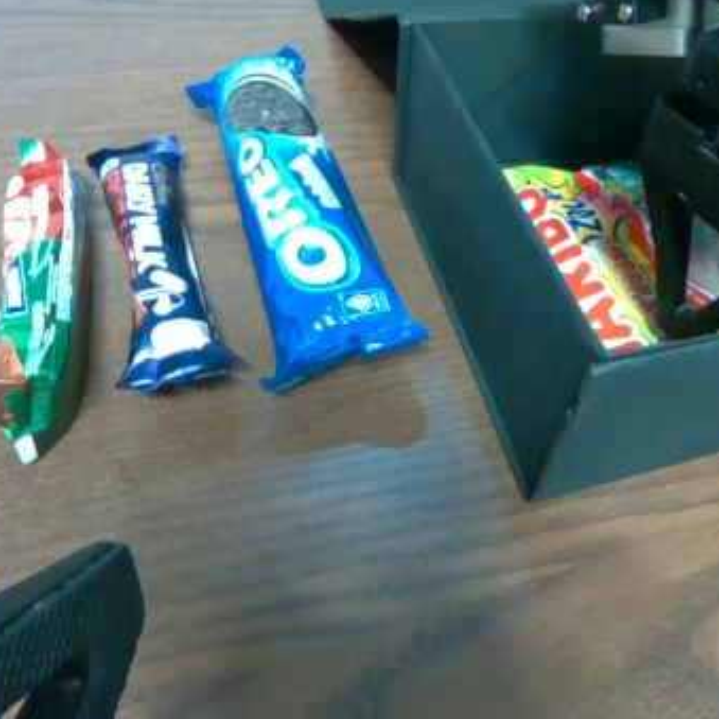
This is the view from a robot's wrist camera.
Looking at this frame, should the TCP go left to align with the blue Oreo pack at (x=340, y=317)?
yep
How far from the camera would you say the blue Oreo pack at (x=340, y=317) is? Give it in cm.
23.7 centimetres
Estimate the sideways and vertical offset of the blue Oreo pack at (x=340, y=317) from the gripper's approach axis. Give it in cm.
3.7 centimetres left, then 2.5 centimetres down
